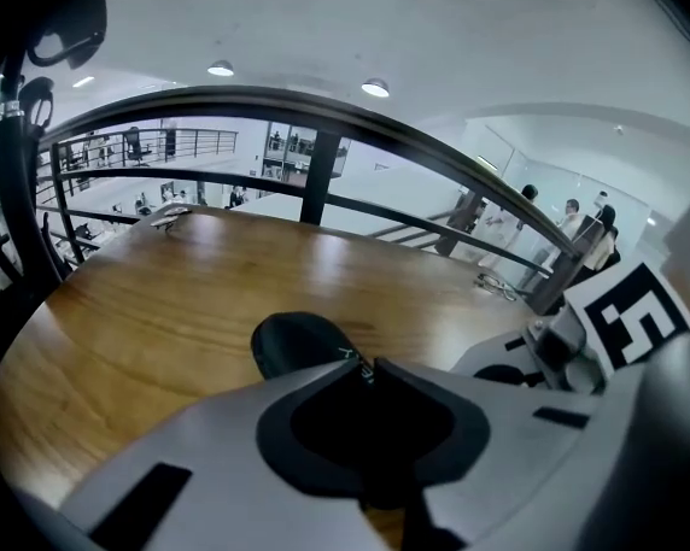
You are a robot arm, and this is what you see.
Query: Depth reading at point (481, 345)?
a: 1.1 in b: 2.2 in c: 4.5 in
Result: c
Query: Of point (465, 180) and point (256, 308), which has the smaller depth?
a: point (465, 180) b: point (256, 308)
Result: b
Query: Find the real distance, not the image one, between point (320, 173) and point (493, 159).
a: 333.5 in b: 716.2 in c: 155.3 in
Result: c
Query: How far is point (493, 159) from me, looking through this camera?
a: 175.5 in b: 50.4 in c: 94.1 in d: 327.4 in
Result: c
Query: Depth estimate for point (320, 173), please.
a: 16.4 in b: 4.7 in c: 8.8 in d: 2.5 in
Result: a
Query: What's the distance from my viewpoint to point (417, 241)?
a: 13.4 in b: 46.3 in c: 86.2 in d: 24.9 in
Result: c
